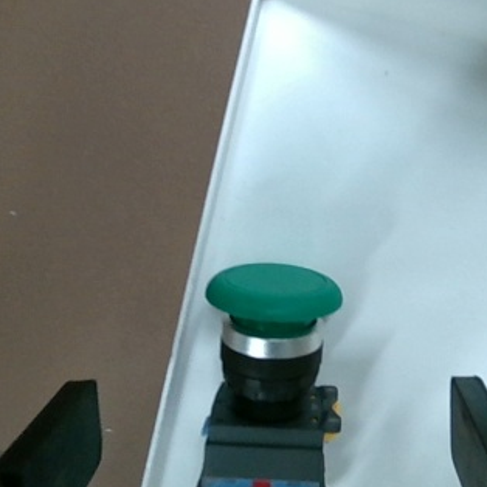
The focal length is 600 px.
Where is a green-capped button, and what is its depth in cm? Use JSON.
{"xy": [273, 300], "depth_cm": 16.1}
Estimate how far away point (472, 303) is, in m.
0.191
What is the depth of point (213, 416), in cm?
16.7
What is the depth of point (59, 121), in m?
0.268
